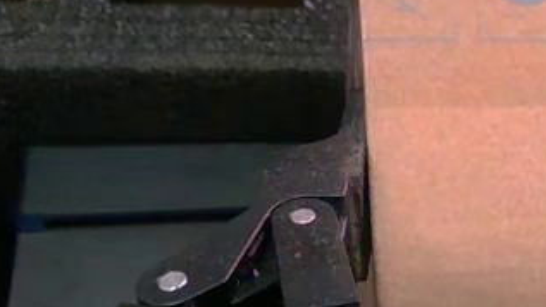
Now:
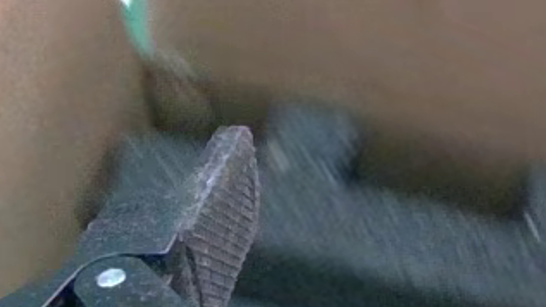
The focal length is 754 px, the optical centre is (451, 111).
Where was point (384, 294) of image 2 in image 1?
[181, 93]
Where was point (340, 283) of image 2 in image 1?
[136, 92]
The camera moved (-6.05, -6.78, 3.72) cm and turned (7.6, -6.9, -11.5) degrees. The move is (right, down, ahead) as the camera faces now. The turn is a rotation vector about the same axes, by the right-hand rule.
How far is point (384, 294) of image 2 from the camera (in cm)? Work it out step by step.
In image 1: (181, 93)
Lens distortion: small
Without the rotation = (181, 93) rotated by (-7.6, 6.9, 11.5) degrees = (278, 149)
Shift in y = 149 − 294 = -145 px
Pixels from centre = 149 − 111 = 38 px
Depth = (focal length × move down − pixels from centre × move ahead) / shift = (754 × (-6.78) − 38 × 3.72) / (-145) = (-5112.12 − 141.36) / (-145) = -5253.48 / (-145) = 36.2 cm
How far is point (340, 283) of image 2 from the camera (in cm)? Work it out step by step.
In image 1: (136, 92)
Lens distortion: small
Without the rotation = (136, 92) rotated by (-7.6, 6.9, 11.5) degrees = (237, 139)
Shift in y = 139 − 283 = -144 px
Pixels from centre = 139 − 111 = 28 px
Depth = (focal length × move down − pixels from centre × move ahead) / shift = (754 × (-6.78) − 28 × 3.72) / (-144) = (-5112.12 − 104.16) / (-144) = -5216.28 / (-144) = 36.2 cm
